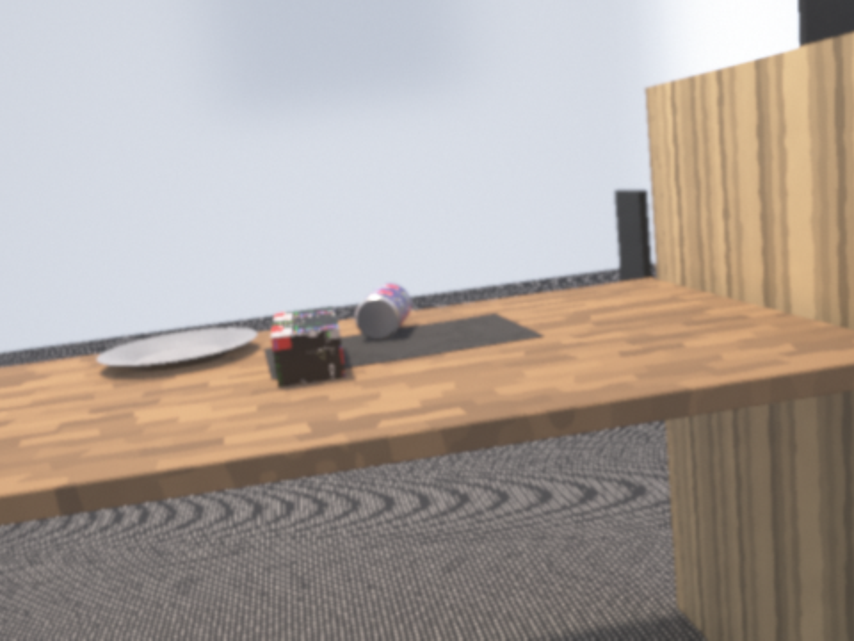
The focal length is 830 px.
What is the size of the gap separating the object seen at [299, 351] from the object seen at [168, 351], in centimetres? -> 6.0 centimetres
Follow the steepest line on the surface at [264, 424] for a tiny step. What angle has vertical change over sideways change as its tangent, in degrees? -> 0°
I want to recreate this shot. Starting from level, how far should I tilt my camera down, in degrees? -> 10°
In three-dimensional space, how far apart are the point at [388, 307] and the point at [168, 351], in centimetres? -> 36.8 centimetres
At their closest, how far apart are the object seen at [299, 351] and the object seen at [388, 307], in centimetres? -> 3.6 centimetres
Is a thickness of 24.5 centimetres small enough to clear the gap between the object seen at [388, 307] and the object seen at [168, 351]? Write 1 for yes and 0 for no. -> 0
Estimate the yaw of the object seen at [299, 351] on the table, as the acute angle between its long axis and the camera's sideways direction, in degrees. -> 81°
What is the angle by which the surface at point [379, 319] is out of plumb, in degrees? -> 0°
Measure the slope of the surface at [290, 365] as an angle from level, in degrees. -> 90°
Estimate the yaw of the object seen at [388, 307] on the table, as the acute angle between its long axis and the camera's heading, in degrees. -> 9°
